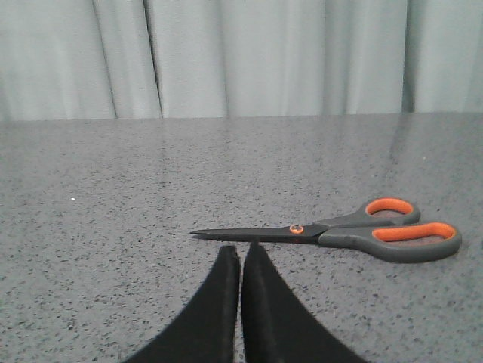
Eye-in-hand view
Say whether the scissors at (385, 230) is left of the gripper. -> no
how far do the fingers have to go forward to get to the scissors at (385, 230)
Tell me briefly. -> 149 millimetres along the approach axis.
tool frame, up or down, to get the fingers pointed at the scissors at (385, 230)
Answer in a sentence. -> Shift down.
